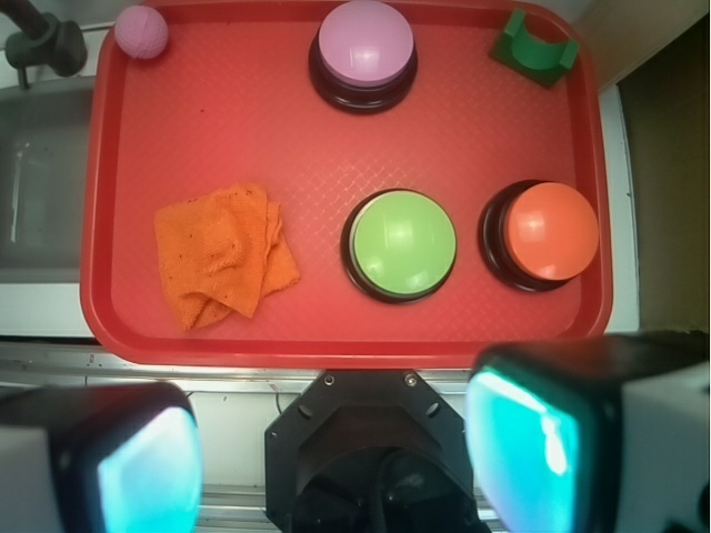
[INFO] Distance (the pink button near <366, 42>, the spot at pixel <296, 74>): 65mm
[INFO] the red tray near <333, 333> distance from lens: 279mm
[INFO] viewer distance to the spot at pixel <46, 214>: 284mm
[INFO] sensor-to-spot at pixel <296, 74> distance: 292mm
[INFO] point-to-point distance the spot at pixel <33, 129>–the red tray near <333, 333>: 307mm
